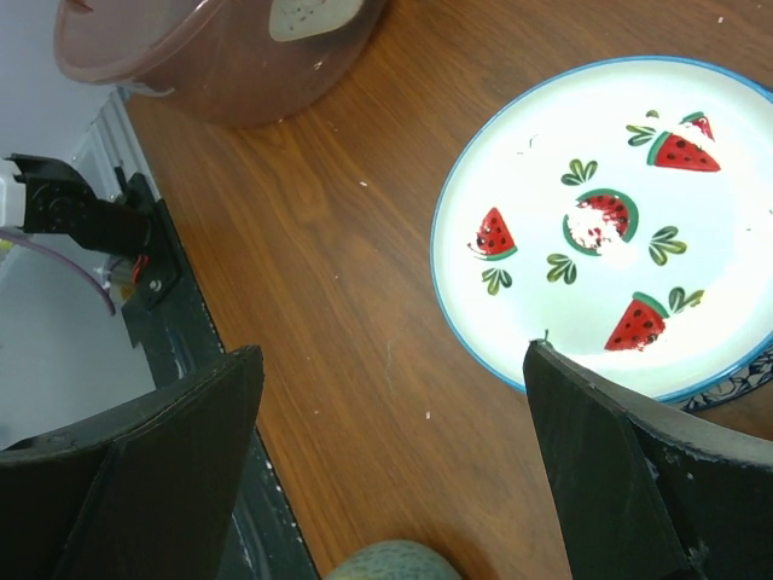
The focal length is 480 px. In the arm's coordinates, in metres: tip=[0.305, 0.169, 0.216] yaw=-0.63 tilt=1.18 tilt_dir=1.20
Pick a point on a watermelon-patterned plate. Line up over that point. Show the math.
Watermelon-patterned plate: at (602, 228)
Where the gripper would land: (551, 383)
Gap right in the image ≈ 0.047 m
Gap up in the image ≈ 0.087 m
Image right, in the arm's axes = (cos(yaw), sin(yaw)) = (cos(-0.63), sin(-0.63)) = (0.808, -0.589)
Image up, in the arm's axes = (-sin(yaw), cos(yaw)) = (0.589, 0.808)
Move = gap right × image right + gap up × image up = 0.047 × (0.808, -0.589) + 0.087 × (0.589, 0.808) = (0.089, 0.043) m
New position = tip + move = (0.305, 0.169) + (0.089, 0.043) = (0.394, 0.212) m
Distance to move = √(0.089² + 0.043²) = 0.099 m
Lined up to begin with (within 0.02 m)? 0.099 ≥ 0.02, so no
